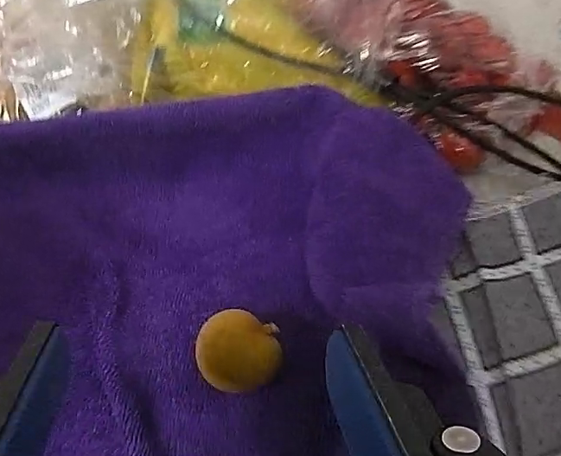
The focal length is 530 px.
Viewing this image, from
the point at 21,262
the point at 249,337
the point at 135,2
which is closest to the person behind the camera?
the point at 249,337

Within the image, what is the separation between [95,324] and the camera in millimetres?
192

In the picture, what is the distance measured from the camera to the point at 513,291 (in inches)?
7.76

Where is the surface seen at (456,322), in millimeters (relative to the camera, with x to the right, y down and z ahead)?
(68, 36, 194)

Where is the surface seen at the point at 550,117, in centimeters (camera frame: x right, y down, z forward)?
(14.2, -5.4, 24.8)

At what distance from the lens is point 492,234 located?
21.1 centimetres

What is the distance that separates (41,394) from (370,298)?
9.5 cm

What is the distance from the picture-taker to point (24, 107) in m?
0.24

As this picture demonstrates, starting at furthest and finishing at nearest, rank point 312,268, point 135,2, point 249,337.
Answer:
point 135,2 > point 312,268 > point 249,337

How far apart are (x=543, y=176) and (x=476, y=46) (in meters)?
0.07

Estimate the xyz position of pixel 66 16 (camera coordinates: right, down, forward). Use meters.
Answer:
(-0.107, -0.108, 0.241)

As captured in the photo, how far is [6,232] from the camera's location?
220mm

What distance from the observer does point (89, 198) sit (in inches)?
8.93

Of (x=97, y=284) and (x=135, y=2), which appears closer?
(x=97, y=284)

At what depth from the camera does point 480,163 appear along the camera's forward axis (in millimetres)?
236

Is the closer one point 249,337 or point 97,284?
point 249,337

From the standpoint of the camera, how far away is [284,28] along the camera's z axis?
0.788ft

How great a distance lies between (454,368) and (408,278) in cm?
5.5

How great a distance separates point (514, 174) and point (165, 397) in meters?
0.18

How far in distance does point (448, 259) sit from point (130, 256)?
0.12 meters

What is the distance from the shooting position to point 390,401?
0.09m

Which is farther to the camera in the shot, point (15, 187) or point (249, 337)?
point (15, 187)

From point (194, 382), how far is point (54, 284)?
0.242 ft
